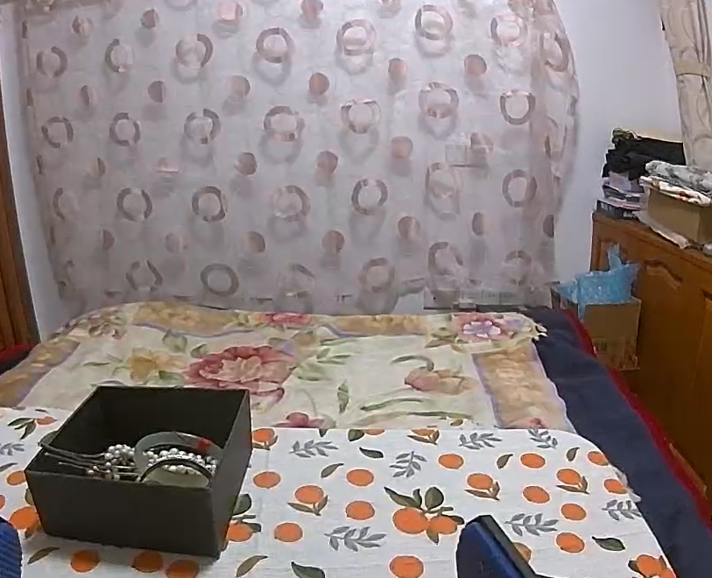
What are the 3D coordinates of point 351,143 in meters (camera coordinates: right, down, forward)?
(-0.001, -0.580, 2.105)

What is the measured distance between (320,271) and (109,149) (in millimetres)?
1029

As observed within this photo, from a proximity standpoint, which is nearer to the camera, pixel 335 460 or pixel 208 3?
pixel 335 460

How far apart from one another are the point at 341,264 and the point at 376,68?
2.688ft

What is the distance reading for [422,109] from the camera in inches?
81.49

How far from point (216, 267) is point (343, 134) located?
76.4 centimetres

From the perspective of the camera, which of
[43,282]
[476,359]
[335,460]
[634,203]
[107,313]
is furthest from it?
[43,282]

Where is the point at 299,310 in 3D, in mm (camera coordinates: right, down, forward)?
(-240, 91, 2278)

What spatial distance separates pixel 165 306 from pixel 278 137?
90.1 centimetres

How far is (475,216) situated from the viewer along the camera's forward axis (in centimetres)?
217.1

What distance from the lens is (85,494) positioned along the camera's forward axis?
0.922 feet

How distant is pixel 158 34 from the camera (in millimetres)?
1944

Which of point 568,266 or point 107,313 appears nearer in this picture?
point 107,313

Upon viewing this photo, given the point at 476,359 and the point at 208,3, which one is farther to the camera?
the point at 208,3

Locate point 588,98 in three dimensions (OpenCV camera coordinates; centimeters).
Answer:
(102.3, -82.9, 206.6)

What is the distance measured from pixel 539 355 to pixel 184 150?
1.567 m

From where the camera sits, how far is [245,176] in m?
2.120

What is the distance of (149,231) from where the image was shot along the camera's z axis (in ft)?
7.077

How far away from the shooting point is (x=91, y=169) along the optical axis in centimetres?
207.2

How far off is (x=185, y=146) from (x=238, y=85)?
334 mm

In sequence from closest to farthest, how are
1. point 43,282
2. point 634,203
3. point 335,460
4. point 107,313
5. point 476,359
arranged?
point 335,460 → point 476,359 → point 107,313 → point 634,203 → point 43,282

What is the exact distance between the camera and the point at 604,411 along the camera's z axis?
101.8 cm

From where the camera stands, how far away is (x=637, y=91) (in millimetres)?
2035
